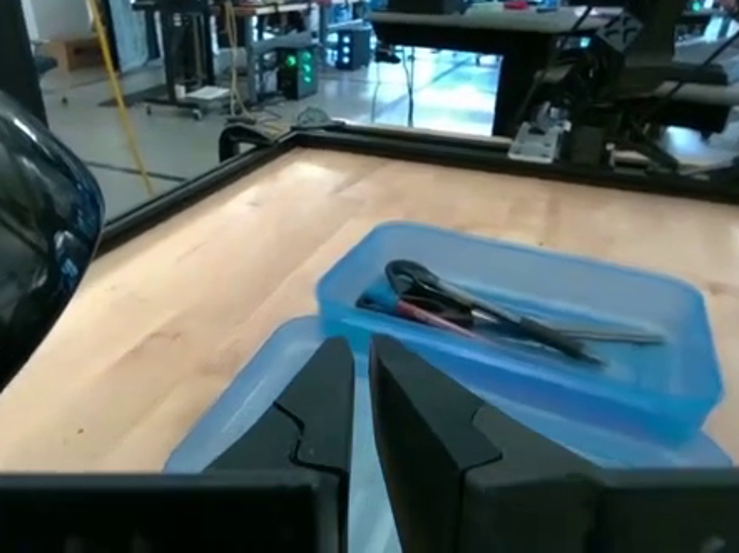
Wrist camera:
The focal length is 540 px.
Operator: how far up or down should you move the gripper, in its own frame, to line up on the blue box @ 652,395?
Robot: You'd move 9.0 cm down.
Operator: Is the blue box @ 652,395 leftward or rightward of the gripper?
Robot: Confirmed: right.
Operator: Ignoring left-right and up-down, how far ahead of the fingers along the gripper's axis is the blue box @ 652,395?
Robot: About 11.8 cm along the axis.
